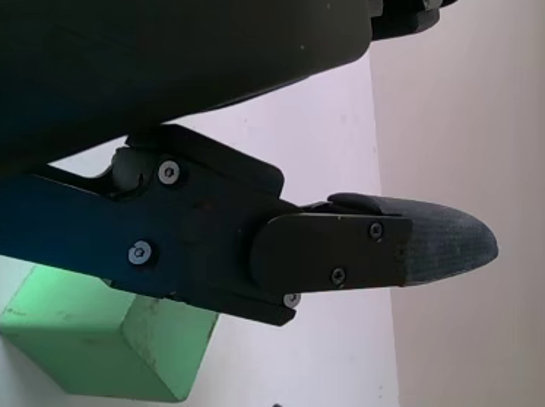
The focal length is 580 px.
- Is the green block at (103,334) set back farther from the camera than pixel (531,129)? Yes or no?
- No
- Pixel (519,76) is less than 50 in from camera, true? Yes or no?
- Yes
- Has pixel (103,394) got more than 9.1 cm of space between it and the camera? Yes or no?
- Yes
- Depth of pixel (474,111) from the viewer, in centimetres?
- Around 53.7 cm
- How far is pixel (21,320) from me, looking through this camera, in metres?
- Around 0.176 m
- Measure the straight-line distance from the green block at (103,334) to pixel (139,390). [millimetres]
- Around 31 mm
